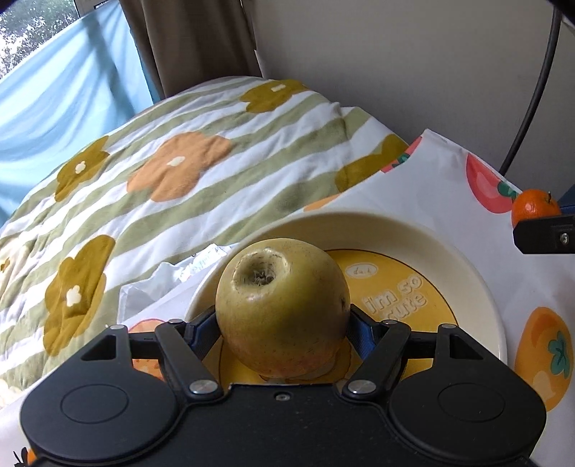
Estimate the real-world distance between pixel (493, 196) and pixel (374, 443). In millimetres, please.

Around 257 mm.

The yellow-green apple @ (282, 308) or the cream plate @ (447, 249): which one is farther away from the camera?

The cream plate.

What distance is the striped flower quilt @ (161, 172) from the camera at? In millimetres, please.

Around 609 mm.

What's the range from the camera to the fruit-print cloth @ (431, 179)? In millimetres, please.

Around 237 mm.

Determine whether pixel (184, 87) or pixel (108, 292) is closer to the camera.

Pixel (108, 292).

